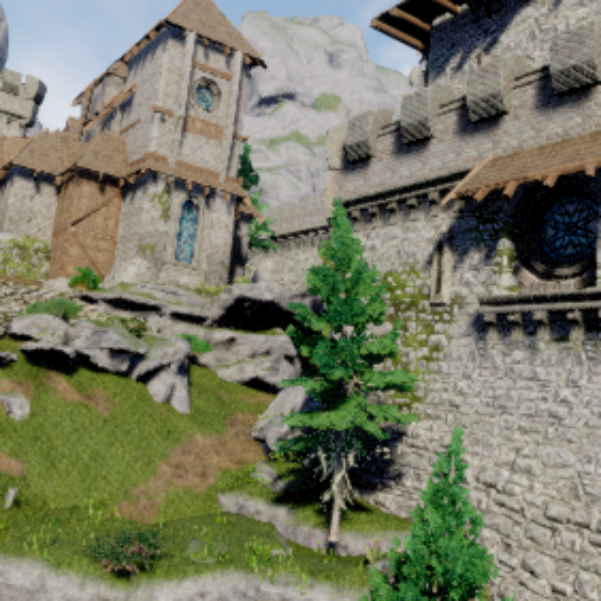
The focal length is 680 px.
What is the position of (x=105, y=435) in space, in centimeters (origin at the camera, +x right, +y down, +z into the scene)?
(-729, 498, 2483)

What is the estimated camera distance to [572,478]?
762 inches

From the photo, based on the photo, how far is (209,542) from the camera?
18.1 m

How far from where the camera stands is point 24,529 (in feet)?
63.2

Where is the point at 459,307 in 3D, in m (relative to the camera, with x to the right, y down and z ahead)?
(5.10, 0.19, 23.20)

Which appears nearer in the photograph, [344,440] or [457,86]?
[344,440]

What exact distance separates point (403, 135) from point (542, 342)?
927 centimetres

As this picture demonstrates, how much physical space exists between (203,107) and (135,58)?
6812mm

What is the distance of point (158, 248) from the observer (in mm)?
37588

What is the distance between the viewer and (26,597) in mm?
16681

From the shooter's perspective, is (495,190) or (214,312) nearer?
(495,190)

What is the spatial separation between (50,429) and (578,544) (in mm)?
16804

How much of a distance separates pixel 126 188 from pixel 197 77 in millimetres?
7849

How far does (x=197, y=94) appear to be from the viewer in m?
40.2

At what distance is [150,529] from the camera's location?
21.1 m

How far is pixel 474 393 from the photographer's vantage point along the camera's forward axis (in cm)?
2221

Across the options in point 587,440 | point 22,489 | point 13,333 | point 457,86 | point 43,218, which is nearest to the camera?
point 587,440

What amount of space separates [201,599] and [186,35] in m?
32.2

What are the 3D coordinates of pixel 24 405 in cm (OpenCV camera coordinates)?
(-1001, 378, 2383)

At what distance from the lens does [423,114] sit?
80.8 ft

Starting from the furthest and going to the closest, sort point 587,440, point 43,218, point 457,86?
point 43,218
point 457,86
point 587,440

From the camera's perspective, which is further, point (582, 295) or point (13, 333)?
point (13, 333)

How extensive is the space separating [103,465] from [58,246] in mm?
18950
